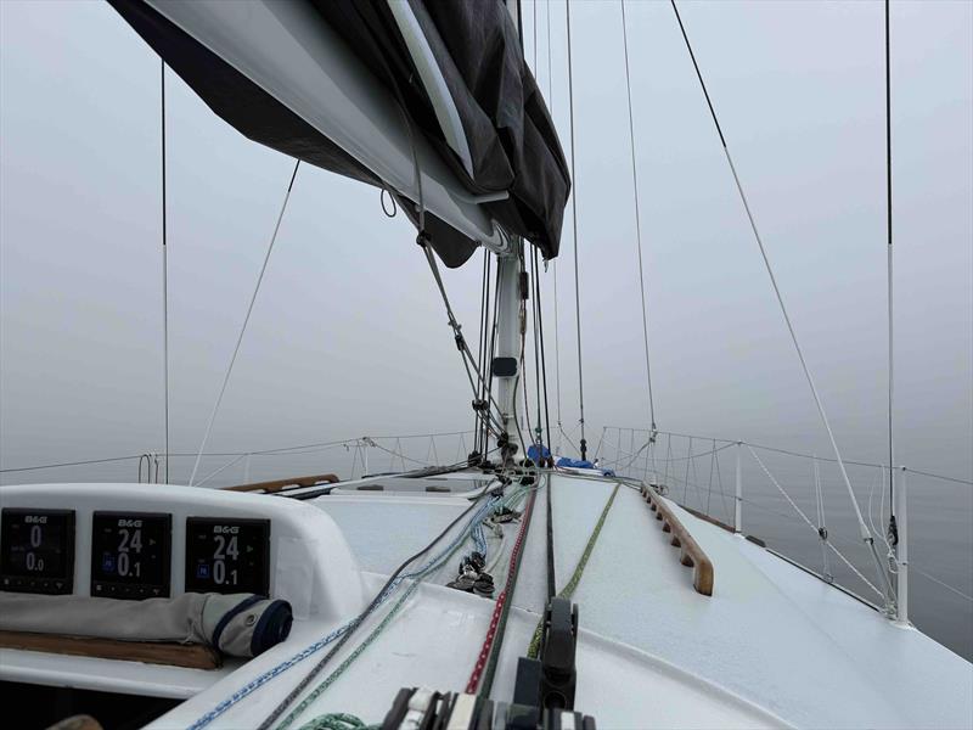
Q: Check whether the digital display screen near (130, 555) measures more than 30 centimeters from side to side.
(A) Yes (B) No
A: B
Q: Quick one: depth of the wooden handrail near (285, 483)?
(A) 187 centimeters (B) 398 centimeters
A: A
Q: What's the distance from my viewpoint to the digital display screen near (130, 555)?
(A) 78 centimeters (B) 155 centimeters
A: A
